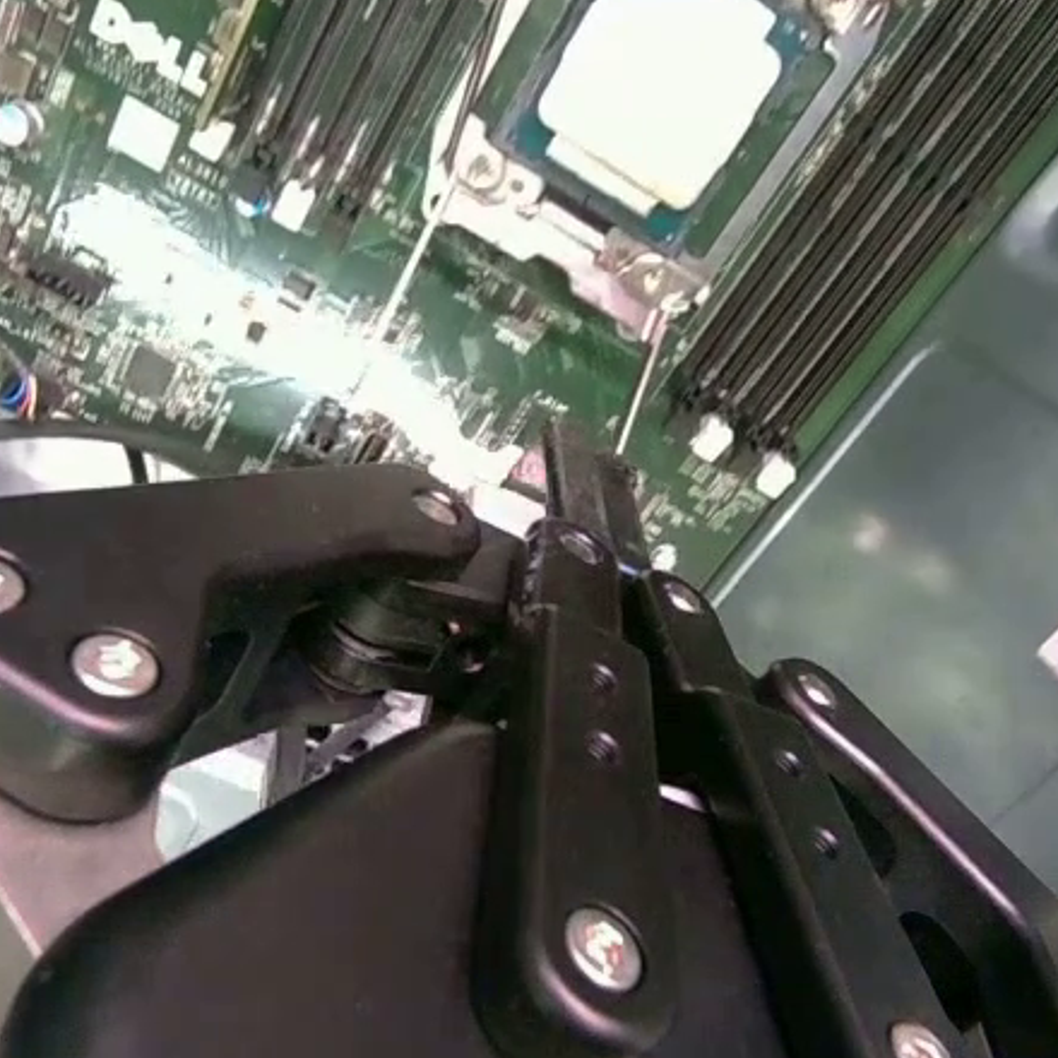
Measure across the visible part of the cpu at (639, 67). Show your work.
Actual size: about 4.3 cm
Endpoints: (578, 31), (743, 130)
Apparent size = sqrt((743 - 578)^2 + (130 - 31)^2) = 192 px
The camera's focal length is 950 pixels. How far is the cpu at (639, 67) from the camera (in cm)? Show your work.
Distance from the camera = focal length * actual size / apparent size = 950 * 4.3 / 192 = 21.3 cm
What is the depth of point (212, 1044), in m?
0.052
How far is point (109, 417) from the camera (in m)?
0.251
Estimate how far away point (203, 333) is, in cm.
24.1
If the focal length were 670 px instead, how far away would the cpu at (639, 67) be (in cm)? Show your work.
Distance from the camera = focal length * actual size / apparent size = 670 * 4.3 / 192 = 15.0 cm
